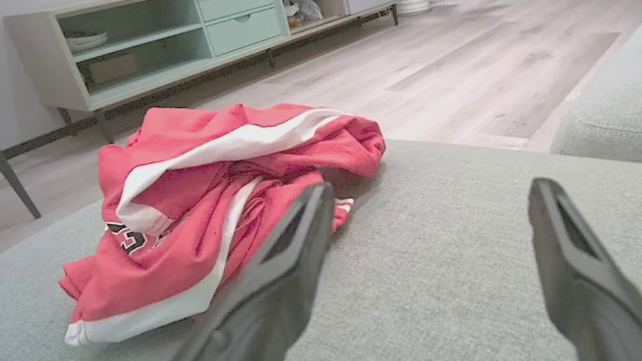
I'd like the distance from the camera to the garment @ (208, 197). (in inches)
It's roughly 12.8 in from the lens.

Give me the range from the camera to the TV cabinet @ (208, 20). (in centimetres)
The depth is 217.8 cm.

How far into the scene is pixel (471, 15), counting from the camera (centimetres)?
About 295.5 cm.

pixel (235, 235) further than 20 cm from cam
yes

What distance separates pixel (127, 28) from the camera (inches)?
85.8 in from the camera.

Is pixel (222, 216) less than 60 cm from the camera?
yes

